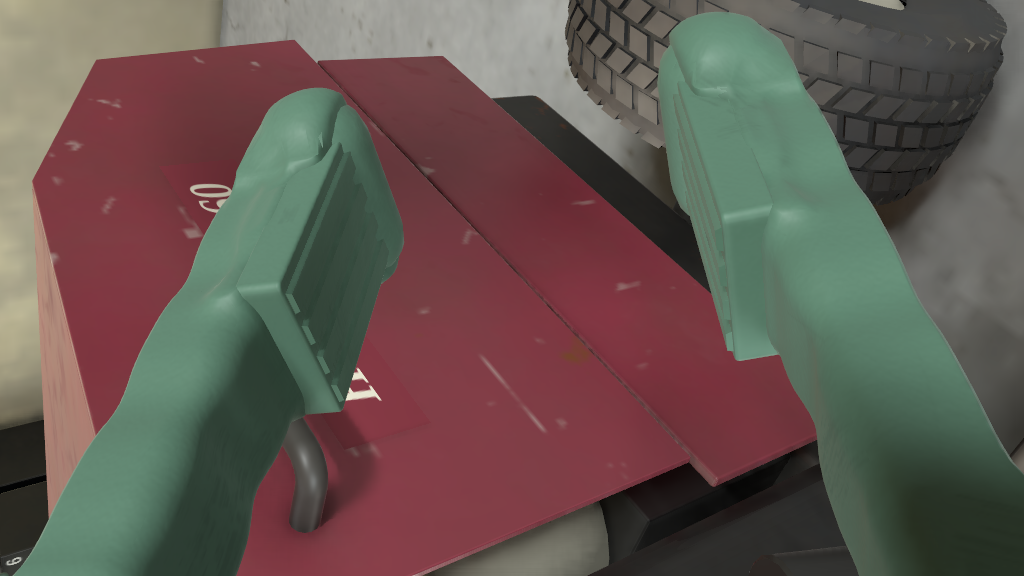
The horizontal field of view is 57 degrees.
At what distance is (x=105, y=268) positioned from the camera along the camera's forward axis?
1.678ft

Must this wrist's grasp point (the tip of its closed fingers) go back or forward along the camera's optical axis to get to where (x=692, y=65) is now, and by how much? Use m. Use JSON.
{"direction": "back", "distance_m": 0.019}

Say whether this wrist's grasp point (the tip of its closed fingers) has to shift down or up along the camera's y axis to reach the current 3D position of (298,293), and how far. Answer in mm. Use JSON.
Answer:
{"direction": "down", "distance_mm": 20}

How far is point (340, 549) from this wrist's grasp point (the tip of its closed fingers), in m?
0.31

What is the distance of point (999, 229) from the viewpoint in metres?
0.82

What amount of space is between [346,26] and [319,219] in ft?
5.40

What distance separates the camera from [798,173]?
10.1cm

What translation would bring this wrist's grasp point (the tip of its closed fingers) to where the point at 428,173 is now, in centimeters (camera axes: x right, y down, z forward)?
(-6.4, -6.5, 56.1)

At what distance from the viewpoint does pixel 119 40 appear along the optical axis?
2008 millimetres

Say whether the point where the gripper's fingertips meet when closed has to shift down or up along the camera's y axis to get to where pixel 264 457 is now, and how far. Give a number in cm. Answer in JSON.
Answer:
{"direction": "down", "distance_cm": 3.9}

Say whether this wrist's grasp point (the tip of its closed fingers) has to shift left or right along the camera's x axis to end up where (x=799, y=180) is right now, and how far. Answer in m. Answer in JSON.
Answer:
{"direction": "right", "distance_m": 0.029}

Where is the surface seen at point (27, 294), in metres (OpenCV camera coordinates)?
(-1.173, 0.016, 2.262)

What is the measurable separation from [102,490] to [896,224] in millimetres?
914

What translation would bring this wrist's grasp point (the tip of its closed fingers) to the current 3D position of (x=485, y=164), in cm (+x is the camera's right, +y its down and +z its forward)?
(-2.2, -7.7, 59.5)

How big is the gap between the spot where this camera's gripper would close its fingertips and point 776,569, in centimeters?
26.0

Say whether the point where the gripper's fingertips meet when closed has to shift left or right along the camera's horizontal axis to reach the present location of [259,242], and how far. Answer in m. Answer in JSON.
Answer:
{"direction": "left", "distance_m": 0.031}

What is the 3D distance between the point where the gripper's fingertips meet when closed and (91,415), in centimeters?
36.3

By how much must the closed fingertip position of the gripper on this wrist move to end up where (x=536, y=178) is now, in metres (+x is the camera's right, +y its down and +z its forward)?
(0.018, -0.066, 0.598)

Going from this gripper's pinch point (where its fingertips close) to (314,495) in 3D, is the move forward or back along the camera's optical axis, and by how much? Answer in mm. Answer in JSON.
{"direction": "forward", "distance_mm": 262}

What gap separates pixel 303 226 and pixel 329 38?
5.607 ft
